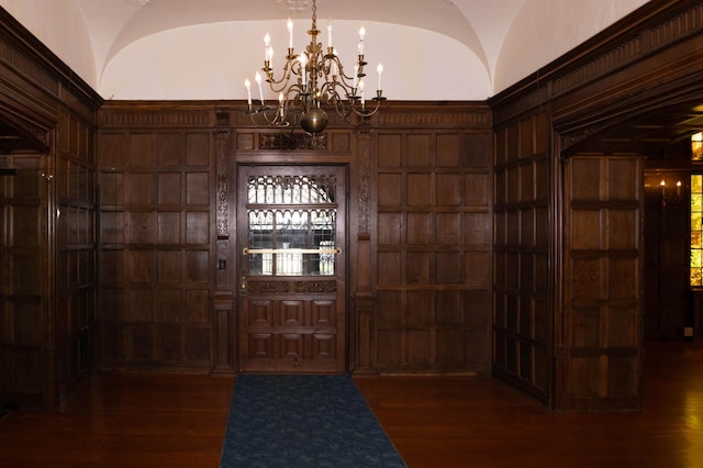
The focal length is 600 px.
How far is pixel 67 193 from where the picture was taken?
5527mm

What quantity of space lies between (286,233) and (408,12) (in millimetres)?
2695

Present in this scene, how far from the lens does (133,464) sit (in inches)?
158

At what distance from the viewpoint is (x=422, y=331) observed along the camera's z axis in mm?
6645

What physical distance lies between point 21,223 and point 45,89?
119cm

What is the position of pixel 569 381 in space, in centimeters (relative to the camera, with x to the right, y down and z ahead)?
(187, 127, 516)

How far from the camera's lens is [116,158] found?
6523 mm

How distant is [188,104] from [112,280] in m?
2.08

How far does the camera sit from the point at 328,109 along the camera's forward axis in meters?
6.47

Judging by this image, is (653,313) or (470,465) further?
(653,313)

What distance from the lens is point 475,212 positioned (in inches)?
262

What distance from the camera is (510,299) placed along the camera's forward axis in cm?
616

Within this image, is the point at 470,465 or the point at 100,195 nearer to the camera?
the point at 470,465

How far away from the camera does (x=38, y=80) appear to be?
4855 millimetres

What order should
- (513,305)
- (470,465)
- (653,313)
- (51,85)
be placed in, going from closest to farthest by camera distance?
(470,465)
(51,85)
(513,305)
(653,313)

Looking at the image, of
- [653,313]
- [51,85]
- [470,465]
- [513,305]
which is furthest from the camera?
[653,313]

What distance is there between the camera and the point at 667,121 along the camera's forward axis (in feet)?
14.1

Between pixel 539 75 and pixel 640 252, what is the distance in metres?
1.77

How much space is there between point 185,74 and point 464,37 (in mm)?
3068

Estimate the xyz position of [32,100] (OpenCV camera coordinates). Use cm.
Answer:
(-249, -104, 469)

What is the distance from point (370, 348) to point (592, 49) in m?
3.73

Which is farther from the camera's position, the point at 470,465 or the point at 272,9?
the point at 272,9

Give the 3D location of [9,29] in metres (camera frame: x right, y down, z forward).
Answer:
(-2.36, -1.41, 4.13)
